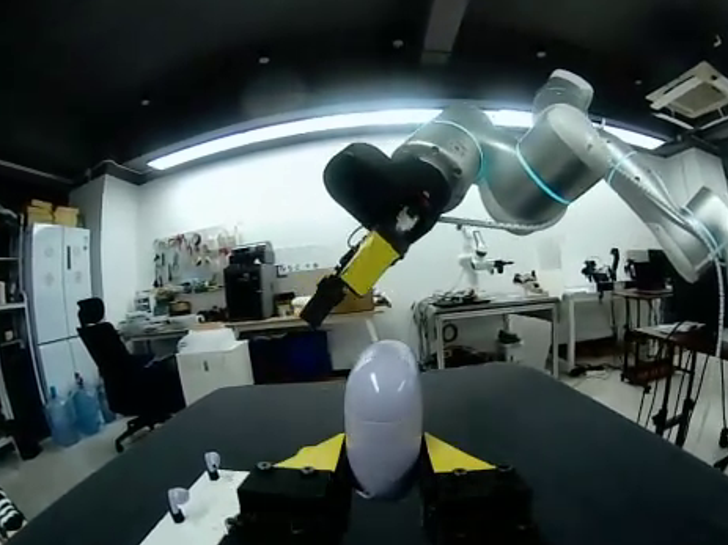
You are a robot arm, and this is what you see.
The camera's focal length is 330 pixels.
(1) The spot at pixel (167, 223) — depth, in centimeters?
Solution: 331.1 cm
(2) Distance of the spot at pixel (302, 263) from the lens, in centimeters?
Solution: 314.5 cm
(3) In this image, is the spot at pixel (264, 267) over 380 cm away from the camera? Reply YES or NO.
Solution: NO
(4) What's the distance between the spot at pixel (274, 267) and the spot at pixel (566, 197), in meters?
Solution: 2.770 m
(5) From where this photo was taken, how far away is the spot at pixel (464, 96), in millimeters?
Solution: 2794 mm
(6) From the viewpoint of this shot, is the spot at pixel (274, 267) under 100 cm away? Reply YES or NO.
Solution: NO
